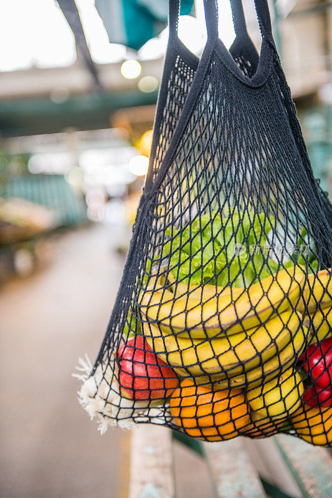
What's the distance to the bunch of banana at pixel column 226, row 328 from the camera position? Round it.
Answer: Approx. 18 in
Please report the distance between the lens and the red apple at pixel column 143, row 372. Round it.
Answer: Approx. 20 in
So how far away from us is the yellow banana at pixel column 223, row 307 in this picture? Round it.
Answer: Approx. 18 in
